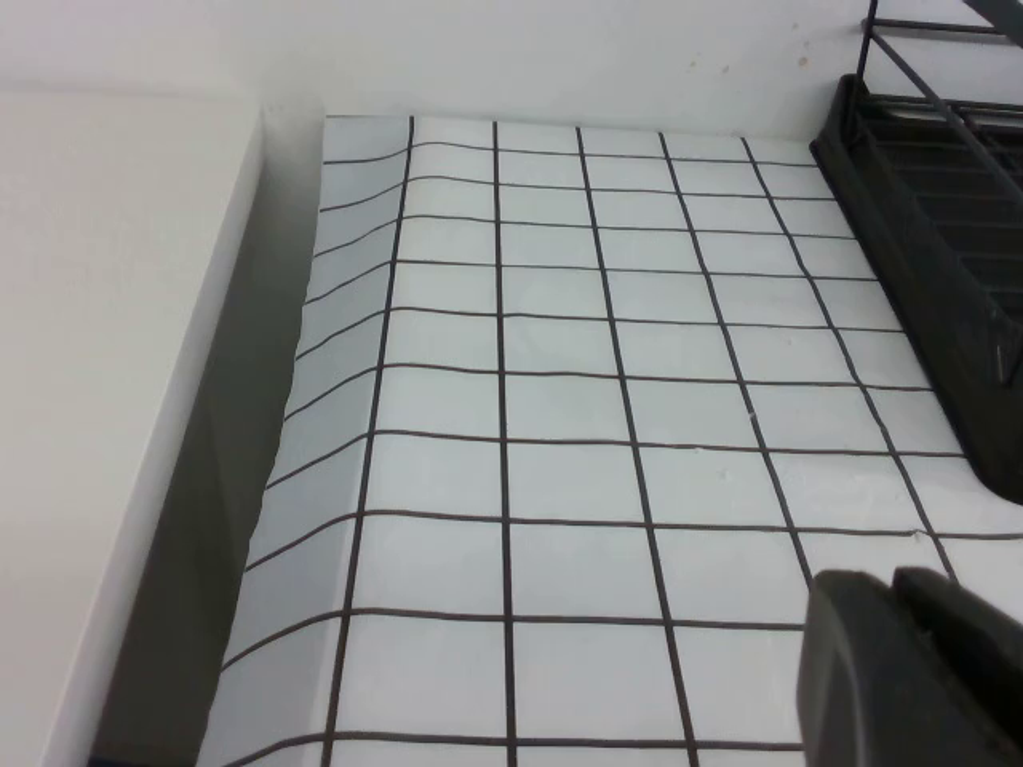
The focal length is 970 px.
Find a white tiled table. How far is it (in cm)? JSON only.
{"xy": [560, 416], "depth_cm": 37.9}
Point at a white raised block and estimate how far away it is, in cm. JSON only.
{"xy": [112, 401], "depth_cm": 36.4}
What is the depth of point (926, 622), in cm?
9.8
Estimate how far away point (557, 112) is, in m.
0.584
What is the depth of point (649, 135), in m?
0.592
